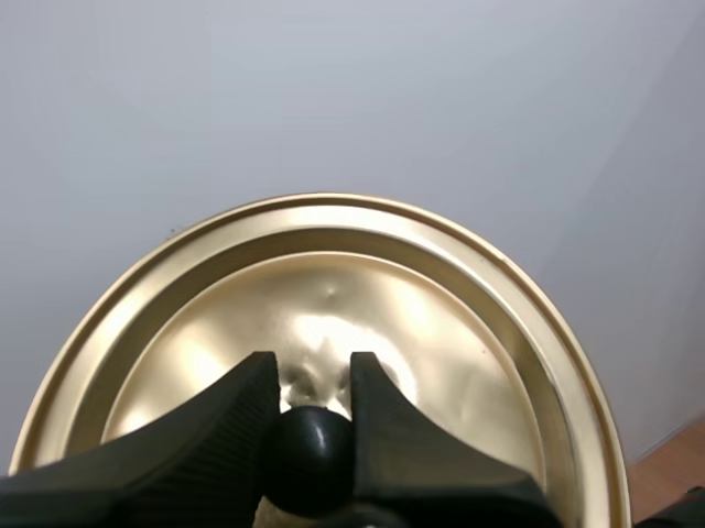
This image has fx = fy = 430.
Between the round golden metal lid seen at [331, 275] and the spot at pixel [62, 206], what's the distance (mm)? 224 millimetres
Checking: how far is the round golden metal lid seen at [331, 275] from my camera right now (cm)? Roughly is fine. 15 centimetres
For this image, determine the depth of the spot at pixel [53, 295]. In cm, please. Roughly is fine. 29 centimetres
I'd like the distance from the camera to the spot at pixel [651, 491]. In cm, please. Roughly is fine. 55 centimetres
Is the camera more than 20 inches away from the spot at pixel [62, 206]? no
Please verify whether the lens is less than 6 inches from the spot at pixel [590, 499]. yes
